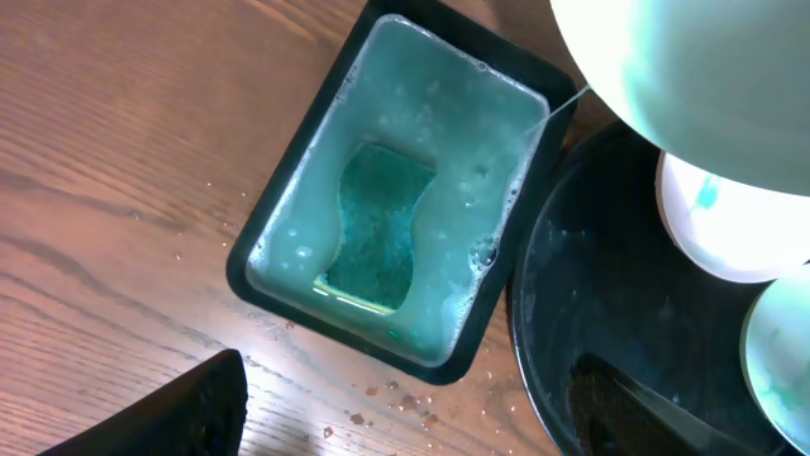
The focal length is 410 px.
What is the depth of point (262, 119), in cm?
33.0
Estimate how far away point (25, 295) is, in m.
0.286
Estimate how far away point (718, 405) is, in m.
0.374
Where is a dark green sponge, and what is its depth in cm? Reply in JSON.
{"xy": [384, 179], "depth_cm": 32.6}
